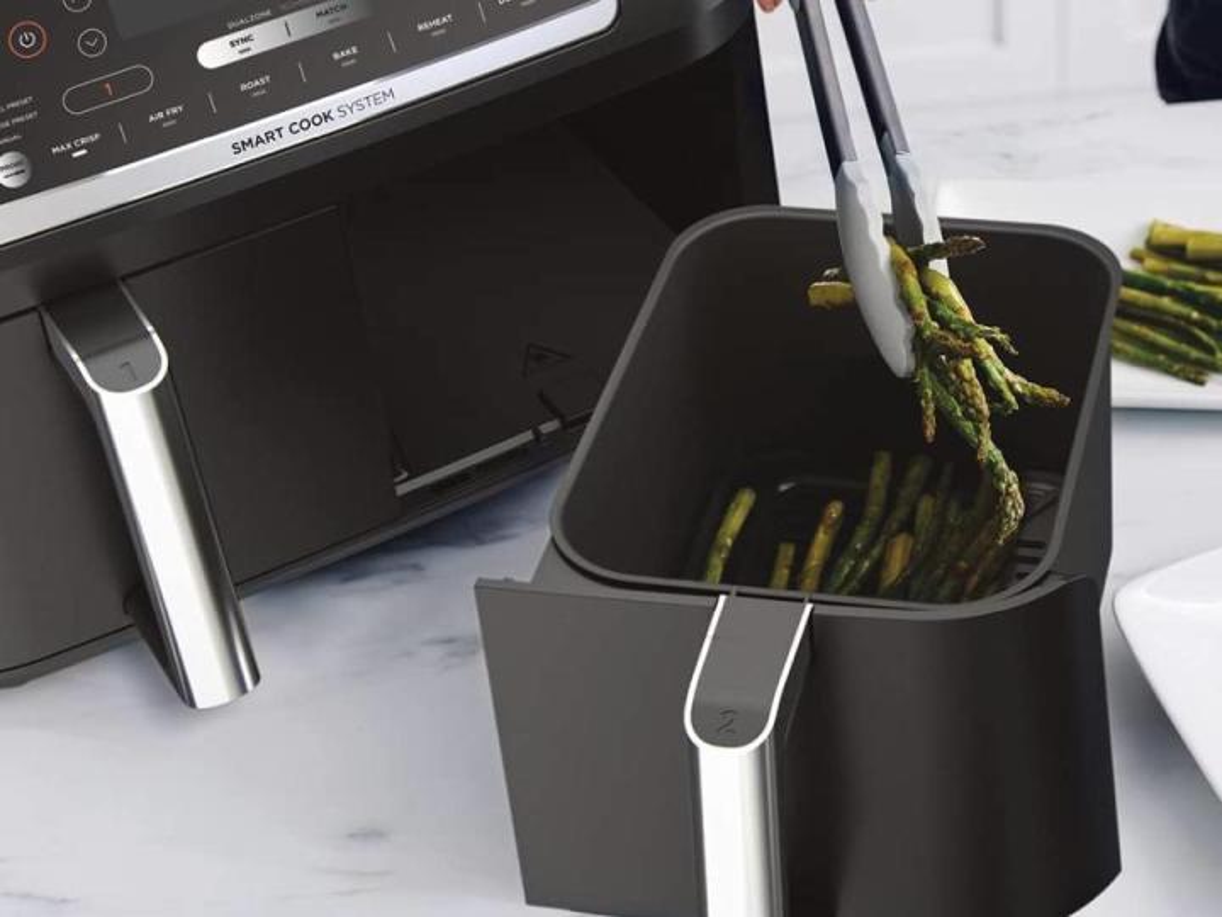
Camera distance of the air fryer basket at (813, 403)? 118.7cm
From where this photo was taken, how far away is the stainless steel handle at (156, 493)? 104.1cm
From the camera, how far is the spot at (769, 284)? 115.6cm
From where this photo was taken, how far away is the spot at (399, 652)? 118.9cm
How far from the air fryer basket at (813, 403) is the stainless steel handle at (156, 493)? 26.4cm
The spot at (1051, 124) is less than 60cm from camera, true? Nope
